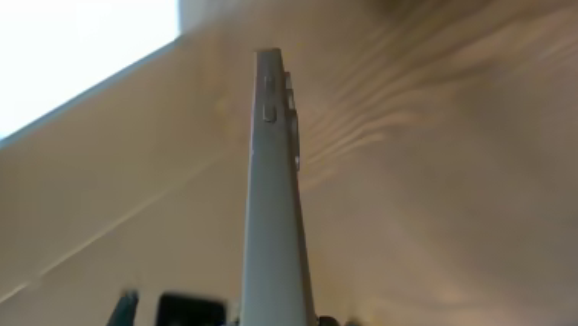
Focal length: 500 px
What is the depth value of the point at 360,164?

Around 20.7 inches

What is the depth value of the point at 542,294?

Around 14.8 inches

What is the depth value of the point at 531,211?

Around 13.1 inches

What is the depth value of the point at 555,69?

Around 10.0 inches

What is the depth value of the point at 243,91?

Around 28.7 inches

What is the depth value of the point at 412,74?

Around 14.1 inches

